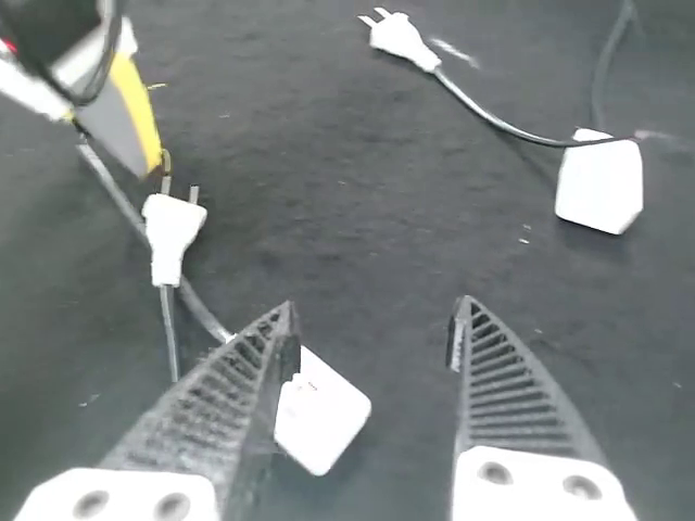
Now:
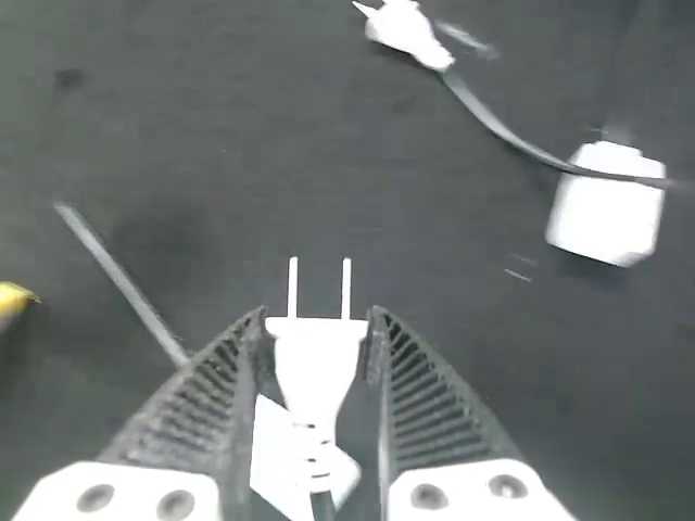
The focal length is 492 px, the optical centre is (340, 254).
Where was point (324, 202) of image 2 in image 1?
[326, 168]
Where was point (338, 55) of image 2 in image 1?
[343, 57]
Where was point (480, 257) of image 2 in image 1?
[482, 223]
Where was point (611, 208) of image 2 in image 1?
[608, 174]
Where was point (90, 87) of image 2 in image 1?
hidden
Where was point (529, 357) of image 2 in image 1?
[539, 317]
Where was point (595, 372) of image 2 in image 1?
[609, 335]
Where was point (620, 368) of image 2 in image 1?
[634, 332]
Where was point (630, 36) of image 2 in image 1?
[604, 62]
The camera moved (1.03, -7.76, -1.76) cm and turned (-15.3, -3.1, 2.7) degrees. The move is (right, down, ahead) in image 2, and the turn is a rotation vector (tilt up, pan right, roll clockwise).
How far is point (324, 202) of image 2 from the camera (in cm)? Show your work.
Same point in image 1: (326, 168)
Lens distortion: small
Corrected for the turn = (326, 168) rotated by (15.3, 3.1, -2.7) degrees = (345, 23)
Disparity in y = 23 - 202 = -179 px
Pixels from centre = 23 - 254 = -231 px
Depth = (focal length × move down - pixels from centre × move ahead) / disparity = (492 × (-7.76) - (-231) × (-1.76)) / (-179) = (-3817.92 - 406.56) / (-179) = -4224.48 / (-179) = 23.6 cm
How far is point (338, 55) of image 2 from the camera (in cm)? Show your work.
Same point in image 1: (343, 57)
Lens distortion: small
Corrected for the turn = (343, 57) rotated by (15.3, 3.1, -2.7) degrees = (358, -119)
Disparity in y = -119 - 55 = -174 px
Pixels from centre = -119 - 254 = -373 px
Depth = (focal length × move down - pixels from centre × move ahead) / disparity = (492 × (-7.76) - (-373) × (-1.76)) / (-174) = (-3817.92 - 656.48) / (-174) = -4474.4 / (-174) = 25.7 cm
